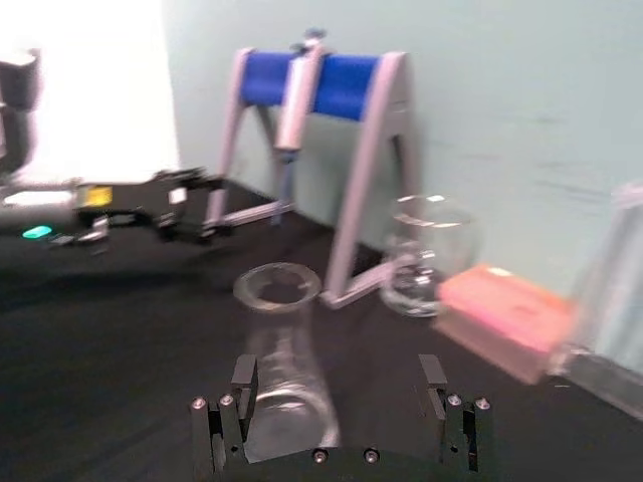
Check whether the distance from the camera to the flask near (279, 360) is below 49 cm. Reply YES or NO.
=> YES
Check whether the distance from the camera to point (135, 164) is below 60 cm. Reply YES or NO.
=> NO
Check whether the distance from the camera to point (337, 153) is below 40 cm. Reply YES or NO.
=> NO
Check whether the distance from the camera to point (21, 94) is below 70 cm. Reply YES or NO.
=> YES
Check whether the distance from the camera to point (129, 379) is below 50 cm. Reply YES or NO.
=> YES
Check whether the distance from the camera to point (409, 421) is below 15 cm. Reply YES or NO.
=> NO
